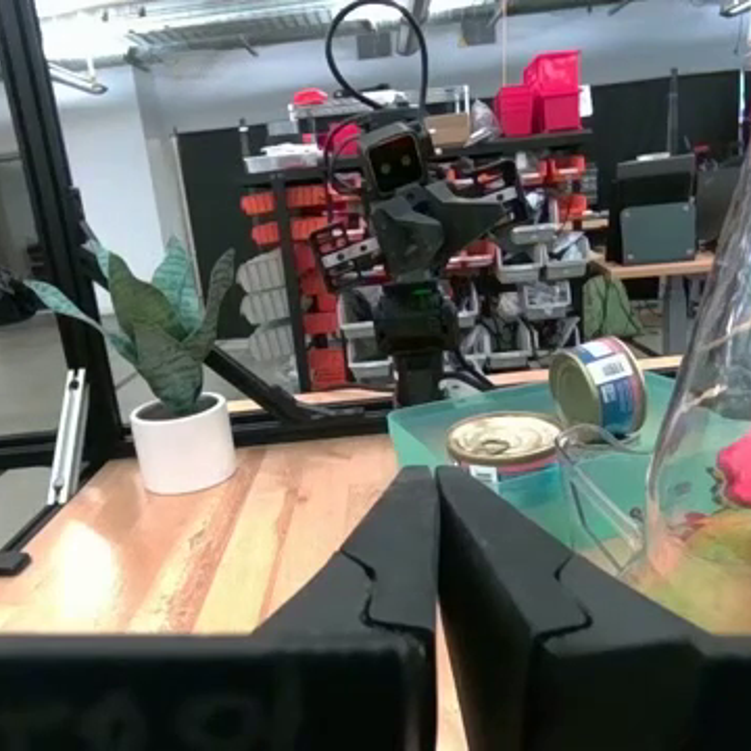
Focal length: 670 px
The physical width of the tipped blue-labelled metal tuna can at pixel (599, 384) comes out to 7 cm.
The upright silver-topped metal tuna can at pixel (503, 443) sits 46 cm from the camera.
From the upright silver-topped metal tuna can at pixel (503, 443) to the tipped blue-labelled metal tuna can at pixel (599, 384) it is 9 cm.
